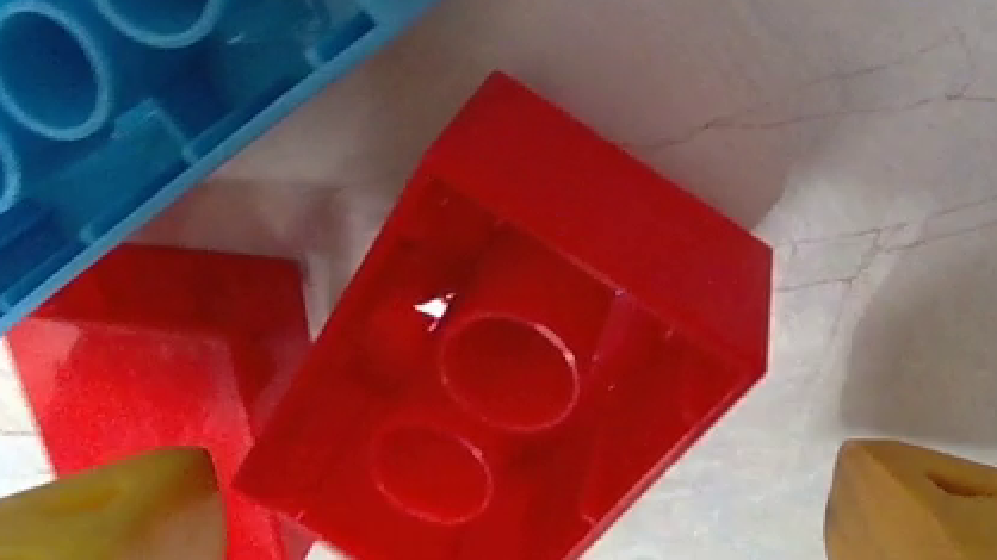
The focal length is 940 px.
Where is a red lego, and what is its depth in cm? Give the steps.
Location: (547, 325)
Edge pixels: (359, 273), (665, 468)
Size in the image = √((665 − 359)² + (468 − 273)²) = 363 px
Real size ≈ 3.1 cm
Depth = focal length × real size ÷ size in the image = 940 × 3.1 ÷ 363 = 8.0 cm
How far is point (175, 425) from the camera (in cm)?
10.7
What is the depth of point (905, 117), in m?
0.085
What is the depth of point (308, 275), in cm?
11.2
